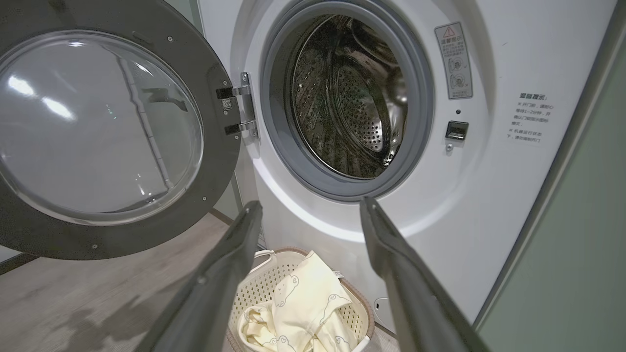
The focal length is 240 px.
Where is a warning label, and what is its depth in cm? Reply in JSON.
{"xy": [448, 33], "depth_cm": 25.6}
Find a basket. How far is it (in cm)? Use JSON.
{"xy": [255, 290], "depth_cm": 56.1}
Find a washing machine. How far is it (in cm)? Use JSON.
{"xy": [394, 100], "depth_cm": 69.5}
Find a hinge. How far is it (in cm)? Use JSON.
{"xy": [242, 91], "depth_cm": 49.5}
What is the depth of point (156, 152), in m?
0.452
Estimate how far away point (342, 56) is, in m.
0.664
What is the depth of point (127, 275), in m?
0.751
